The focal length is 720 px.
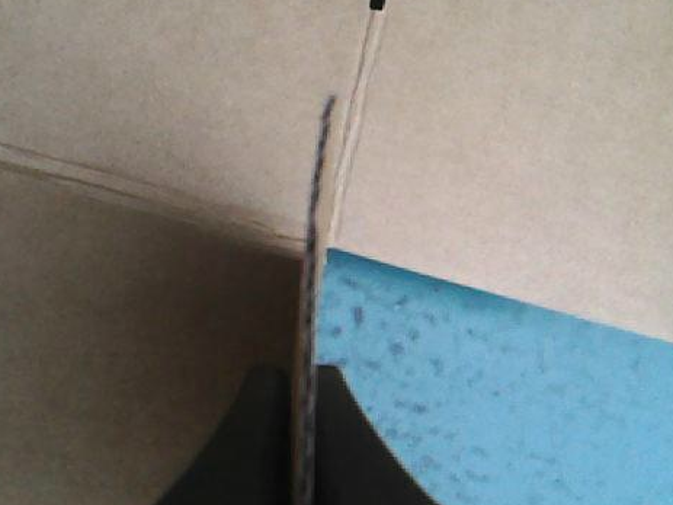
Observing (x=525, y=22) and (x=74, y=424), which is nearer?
(x=74, y=424)

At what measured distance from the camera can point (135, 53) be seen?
0.612ft

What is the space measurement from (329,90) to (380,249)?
5.0cm

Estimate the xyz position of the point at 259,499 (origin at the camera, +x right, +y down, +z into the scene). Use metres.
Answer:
(-0.009, 0.027, 0.080)

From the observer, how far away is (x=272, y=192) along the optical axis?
0.203 meters

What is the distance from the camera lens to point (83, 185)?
182mm

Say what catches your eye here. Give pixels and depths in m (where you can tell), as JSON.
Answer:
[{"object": "board", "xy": [317, 203]}, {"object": "cover", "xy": [528, 131], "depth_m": 0.239}]

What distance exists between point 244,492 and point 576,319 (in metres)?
0.190

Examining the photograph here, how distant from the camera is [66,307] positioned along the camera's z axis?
182mm

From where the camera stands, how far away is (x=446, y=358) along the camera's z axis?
228 millimetres

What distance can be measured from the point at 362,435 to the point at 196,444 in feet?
0.369

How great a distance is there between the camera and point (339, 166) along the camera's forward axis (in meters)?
0.213

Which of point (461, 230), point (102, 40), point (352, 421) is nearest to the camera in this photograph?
point (352, 421)

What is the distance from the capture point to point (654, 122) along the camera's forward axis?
26.1 centimetres

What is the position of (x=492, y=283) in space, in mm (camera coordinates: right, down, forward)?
(49, 10, 234)

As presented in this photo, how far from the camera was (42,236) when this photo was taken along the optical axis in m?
0.179

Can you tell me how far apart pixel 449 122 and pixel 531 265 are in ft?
0.179

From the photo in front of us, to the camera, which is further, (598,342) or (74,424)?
(598,342)
